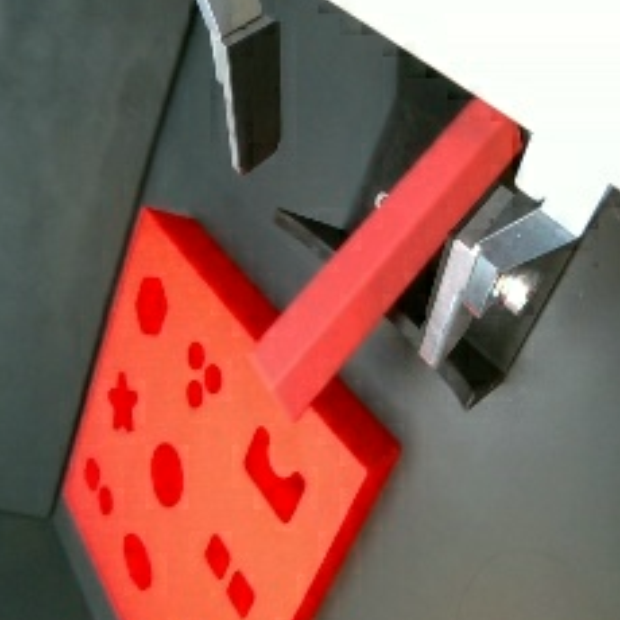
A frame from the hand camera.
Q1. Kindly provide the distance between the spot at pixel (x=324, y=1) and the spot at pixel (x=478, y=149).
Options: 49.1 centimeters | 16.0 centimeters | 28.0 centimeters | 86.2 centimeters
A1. 16.0 centimeters

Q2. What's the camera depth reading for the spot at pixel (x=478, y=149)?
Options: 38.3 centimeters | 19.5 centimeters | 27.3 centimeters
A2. 19.5 centimeters

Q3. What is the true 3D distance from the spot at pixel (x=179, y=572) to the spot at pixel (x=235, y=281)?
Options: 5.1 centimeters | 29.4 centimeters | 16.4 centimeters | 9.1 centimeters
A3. 16.4 centimeters

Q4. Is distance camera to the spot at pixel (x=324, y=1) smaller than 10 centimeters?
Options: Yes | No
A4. No

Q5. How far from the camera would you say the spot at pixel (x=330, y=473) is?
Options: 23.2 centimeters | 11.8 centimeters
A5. 23.2 centimeters

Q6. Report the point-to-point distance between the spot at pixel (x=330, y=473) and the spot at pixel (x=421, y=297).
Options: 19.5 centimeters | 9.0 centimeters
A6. 9.0 centimeters

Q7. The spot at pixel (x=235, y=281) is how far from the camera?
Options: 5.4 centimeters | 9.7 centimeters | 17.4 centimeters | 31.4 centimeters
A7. 31.4 centimeters

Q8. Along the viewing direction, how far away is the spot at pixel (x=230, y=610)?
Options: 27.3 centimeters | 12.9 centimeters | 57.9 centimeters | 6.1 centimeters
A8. 27.3 centimeters

